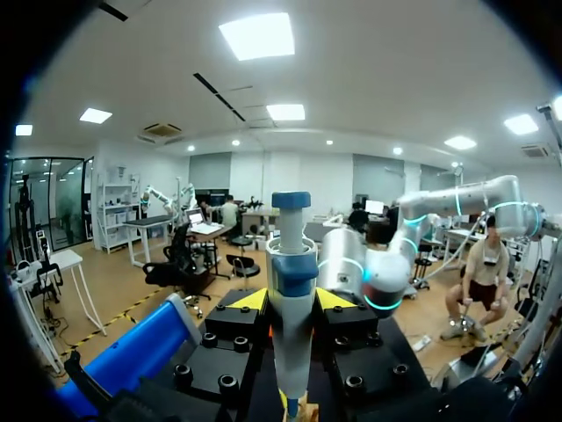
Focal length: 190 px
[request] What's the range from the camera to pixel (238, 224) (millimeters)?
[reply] 4502
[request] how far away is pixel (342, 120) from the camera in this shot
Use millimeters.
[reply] 3078
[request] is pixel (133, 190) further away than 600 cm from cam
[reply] no
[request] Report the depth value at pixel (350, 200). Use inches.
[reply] 202.9
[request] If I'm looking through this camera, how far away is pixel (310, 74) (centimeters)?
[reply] 168.1
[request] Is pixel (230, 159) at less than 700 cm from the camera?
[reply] yes
